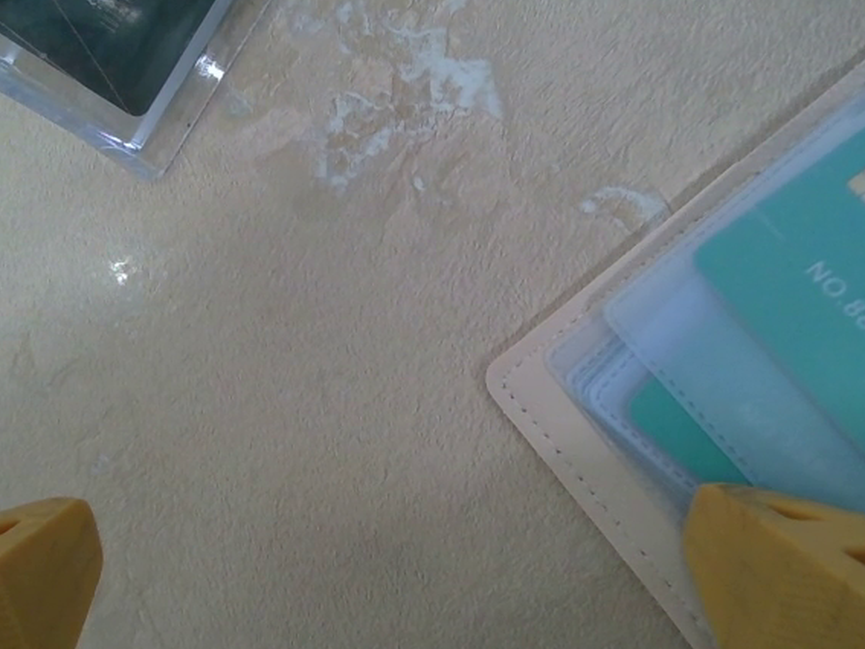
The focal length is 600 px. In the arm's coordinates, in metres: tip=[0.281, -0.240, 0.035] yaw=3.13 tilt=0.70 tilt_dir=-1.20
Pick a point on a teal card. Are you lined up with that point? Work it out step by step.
Teal card: at (656, 414)
Spot straight below the gripper: (417, 500)
Offset right in the image: about 0.043 m
Offset up in the image: about 0.016 m
Image right, in the arm's axes = (cos(yaw), sin(yaw)) = (cos(3.13), sin(3.13)) = (-1.000, 0.012)
Image up, in the arm's axes = (-sin(yaw), cos(yaw)) = (-0.012, -1.000)
Move = offset right * image right + offset up * image up = 0.043 * (-1.000, 0.012) + 0.016 * (-0.012, -1.000) = (-0.043, -0.015) m
Target = tip + move = (0.281, -0.240) + (-0.043, -0.015) = (0.238, -0.255) m
Distance to move = sqrt((-0.043)^2 + (-0.015)^2) = 0.046 m
Lined up (within 0.02 m)? 0.046 >= 0.02, so no
